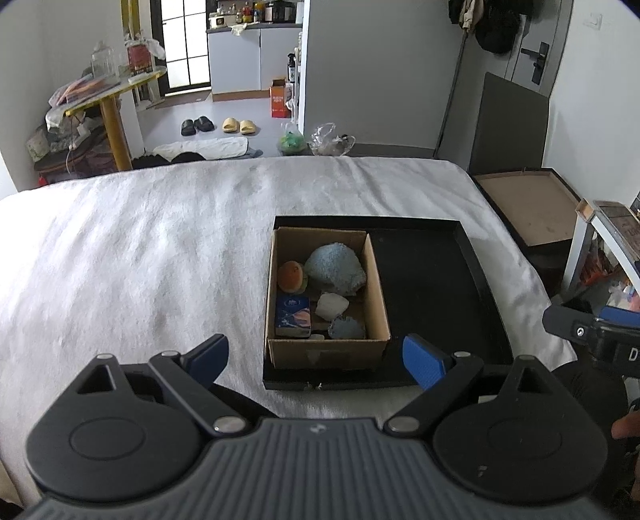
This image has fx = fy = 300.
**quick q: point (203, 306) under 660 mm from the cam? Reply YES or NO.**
YES

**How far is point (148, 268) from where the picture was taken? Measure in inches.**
roughly 20.2 in

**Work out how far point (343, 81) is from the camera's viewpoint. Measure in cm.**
roughly 138.9 cm

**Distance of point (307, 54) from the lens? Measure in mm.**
roughly 1257 mm

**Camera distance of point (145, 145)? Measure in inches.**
roughly 71.2 in

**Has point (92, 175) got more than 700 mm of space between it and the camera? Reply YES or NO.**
YES

